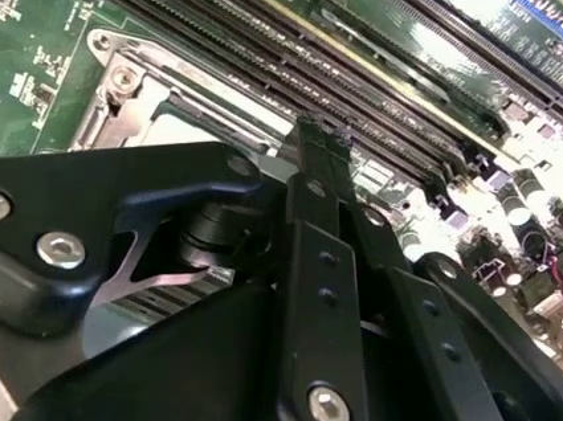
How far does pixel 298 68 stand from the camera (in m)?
0.17

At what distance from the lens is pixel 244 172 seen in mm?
112

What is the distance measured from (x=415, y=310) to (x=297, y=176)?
0.142 feet

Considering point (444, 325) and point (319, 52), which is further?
point (319, 52)

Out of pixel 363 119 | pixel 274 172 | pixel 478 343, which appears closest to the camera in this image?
pixel 478 343

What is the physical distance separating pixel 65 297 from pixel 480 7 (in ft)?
0.48

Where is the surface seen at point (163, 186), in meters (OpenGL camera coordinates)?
(-0.021, 0.004, -0.095)

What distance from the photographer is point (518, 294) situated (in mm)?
224

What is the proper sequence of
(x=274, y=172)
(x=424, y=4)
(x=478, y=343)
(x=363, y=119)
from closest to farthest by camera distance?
(x=478, y=343)
(x=274, y=172)
(x=424, y=4)
(x=363, y=119)

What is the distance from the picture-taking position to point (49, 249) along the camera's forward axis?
0.233ft

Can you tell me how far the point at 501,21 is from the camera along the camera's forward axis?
0.532ft

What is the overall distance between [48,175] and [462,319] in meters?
0.08

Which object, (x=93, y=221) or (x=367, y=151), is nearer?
(x=93, y=221)

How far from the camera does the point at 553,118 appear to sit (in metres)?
0.17

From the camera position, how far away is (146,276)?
4.05 inches

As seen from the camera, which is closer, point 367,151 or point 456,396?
point 456,396

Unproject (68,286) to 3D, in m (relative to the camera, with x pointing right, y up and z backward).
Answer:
(-0.028, -0.010, -0.068)

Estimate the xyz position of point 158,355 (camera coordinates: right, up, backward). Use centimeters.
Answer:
(-1.6, -1.8, -6.8)

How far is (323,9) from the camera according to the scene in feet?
0.53

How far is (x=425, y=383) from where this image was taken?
3.02 inches

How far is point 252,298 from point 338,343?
0.66 inches

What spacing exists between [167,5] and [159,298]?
5.06 inches
